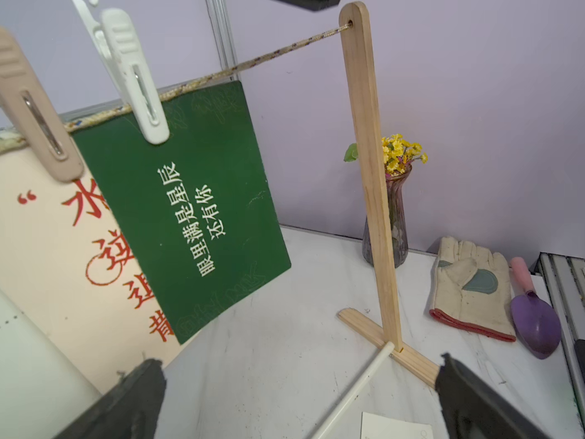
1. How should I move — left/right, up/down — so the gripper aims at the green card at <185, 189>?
75 millimetres to the left and 22 millimetres up
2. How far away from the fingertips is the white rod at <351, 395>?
380 millimetres
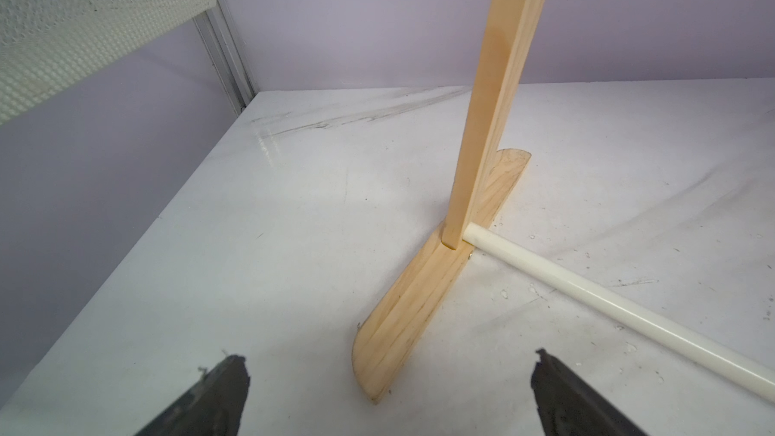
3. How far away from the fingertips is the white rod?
192 millimetres
